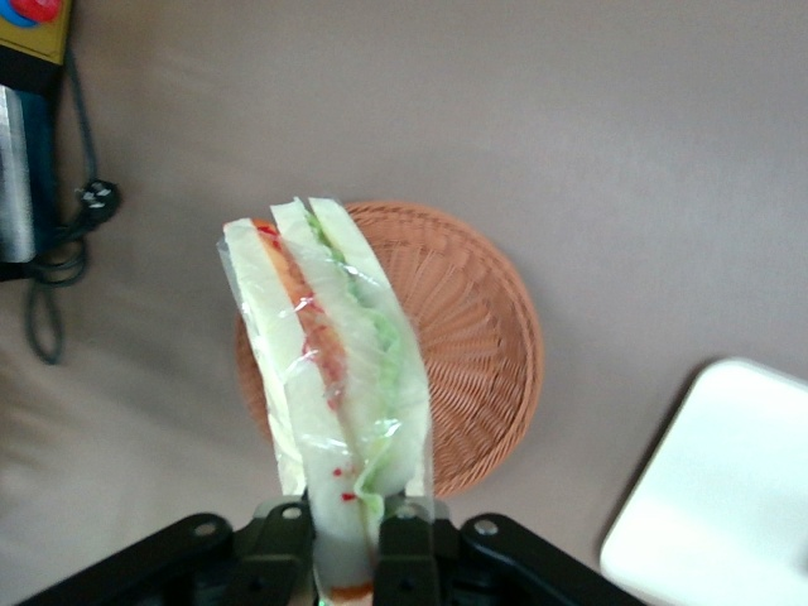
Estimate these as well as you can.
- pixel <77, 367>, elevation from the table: 0.0 centimetres
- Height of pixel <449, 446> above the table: 2.5 centimetres
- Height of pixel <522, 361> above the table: 4.5 centimetres
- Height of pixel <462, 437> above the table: 2.4 centimetres
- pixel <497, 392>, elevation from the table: 2.2 centimetres
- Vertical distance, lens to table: 48.1 centimetres
